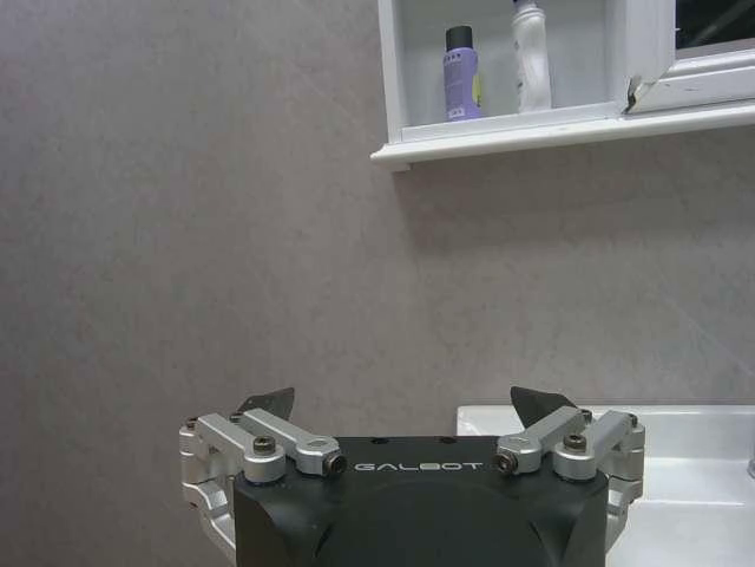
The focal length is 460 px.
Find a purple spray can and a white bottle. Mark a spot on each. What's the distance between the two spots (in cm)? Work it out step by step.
Purple spray can: pixel (460, 62), depth: about 58.0 cm
White bottle: pixel (531, 47), depth: about 55.2 cm
Offset in the image plane: about 8.1 cm
Depth offset = 58.0 - 55.2 = 2.8 cm
Distance = sqrt(offset in the image plane^2 + depth offset^2) = sqrt(8.1^2 + 2.8^2) = 8.6 cm
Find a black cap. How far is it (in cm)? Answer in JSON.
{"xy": [457, 36], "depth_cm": 58.2}
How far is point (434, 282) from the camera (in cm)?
70.0
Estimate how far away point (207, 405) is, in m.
0.818
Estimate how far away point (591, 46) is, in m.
0.609
